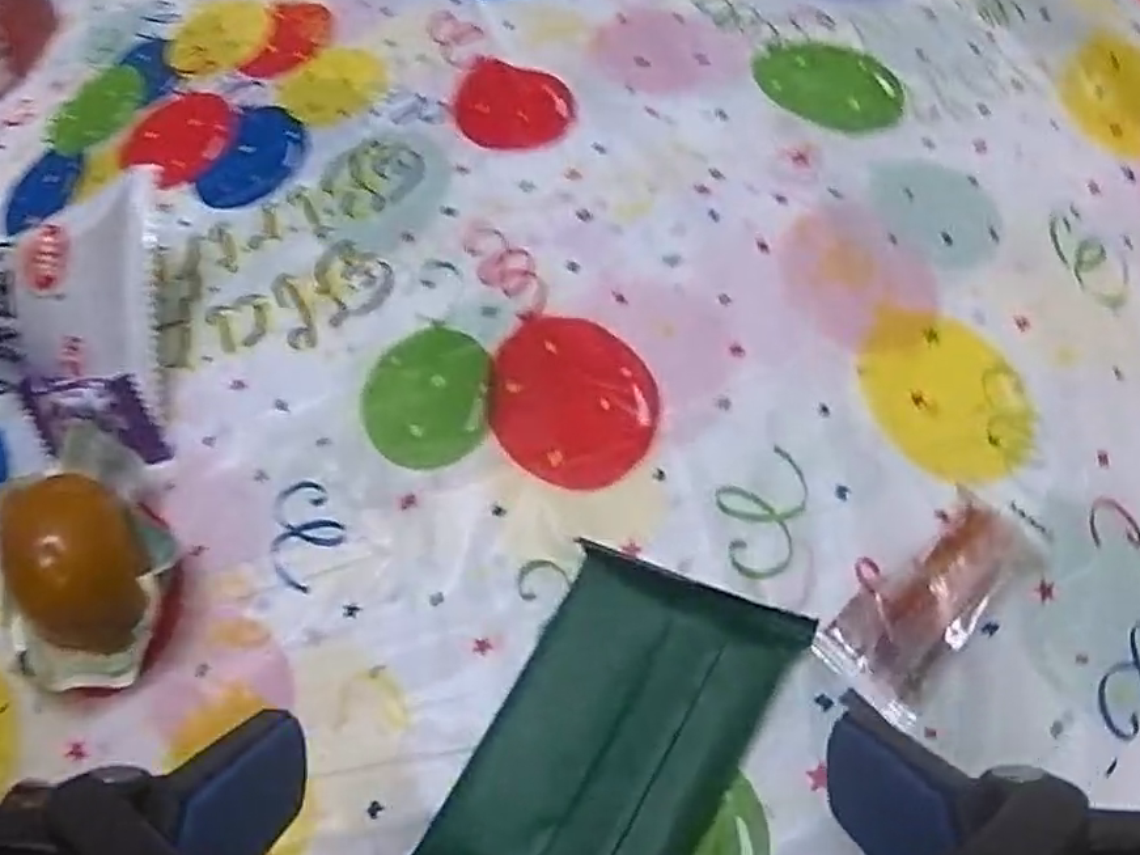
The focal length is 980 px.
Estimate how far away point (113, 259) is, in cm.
23.5
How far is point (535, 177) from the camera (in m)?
0.274
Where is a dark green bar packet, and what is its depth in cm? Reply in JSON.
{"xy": [613, 758], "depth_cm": 18.6}
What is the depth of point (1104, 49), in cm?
26.3
